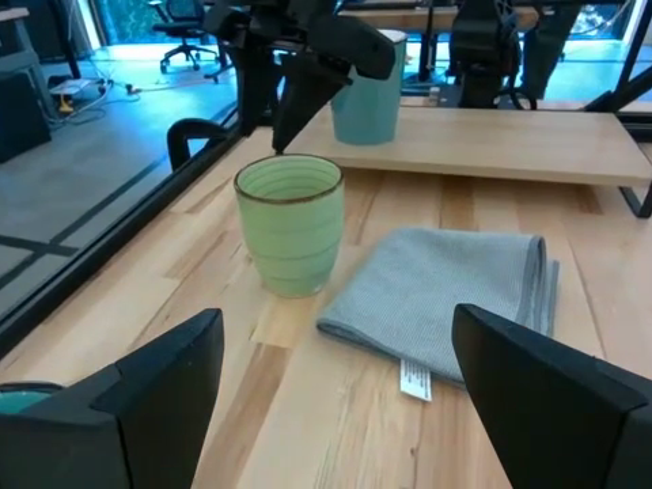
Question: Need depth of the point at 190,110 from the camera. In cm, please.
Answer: 360.7

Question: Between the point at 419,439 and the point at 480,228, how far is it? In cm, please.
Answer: 26.0

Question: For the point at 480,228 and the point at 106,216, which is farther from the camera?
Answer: point at 106,216

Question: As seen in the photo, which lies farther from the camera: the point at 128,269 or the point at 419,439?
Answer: point at 128,269

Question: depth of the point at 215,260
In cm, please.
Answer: 44.1

